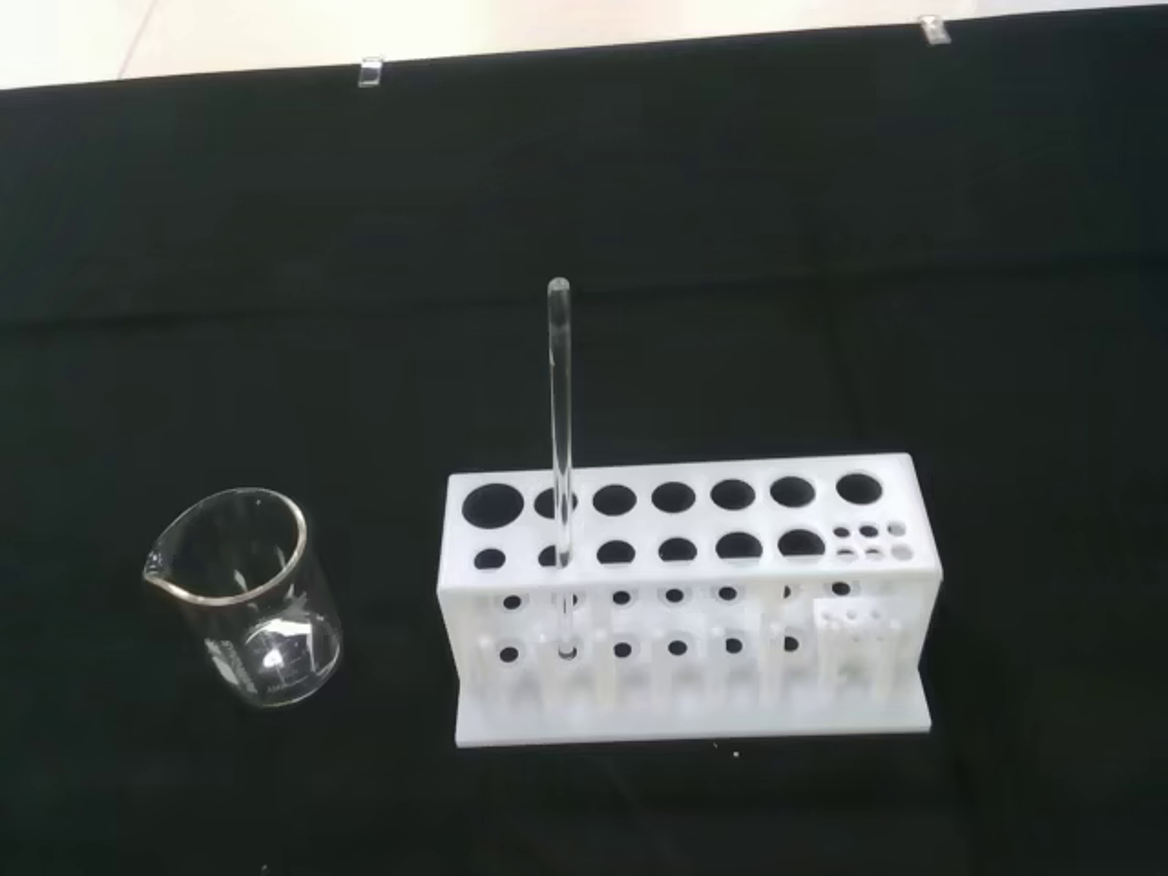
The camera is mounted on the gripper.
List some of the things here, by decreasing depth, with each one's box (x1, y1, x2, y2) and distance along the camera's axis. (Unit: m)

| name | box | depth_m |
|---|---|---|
| clear glass beaker | [142, 487, 341, 706] | 0.565 |
| white plastic test tube rack | [438, 454, 942, 746] | 0.514 |
| glass stirring rod | [548, 277, 577, 659] | 0.398 |

